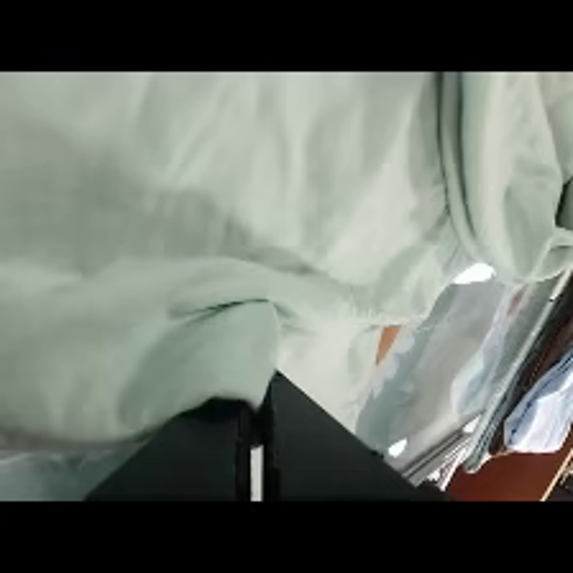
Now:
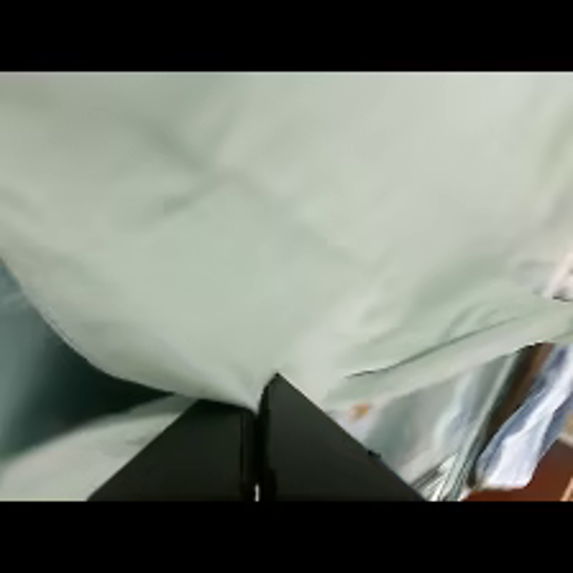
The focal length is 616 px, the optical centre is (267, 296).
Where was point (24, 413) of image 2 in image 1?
out of view
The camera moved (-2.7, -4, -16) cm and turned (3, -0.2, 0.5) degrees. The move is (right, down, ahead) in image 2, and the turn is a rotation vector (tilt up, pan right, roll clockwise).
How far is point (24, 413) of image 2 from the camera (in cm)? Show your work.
Match in image 1: out of view, so can't triangulate
Depth by eye ≈ 23.3 cm
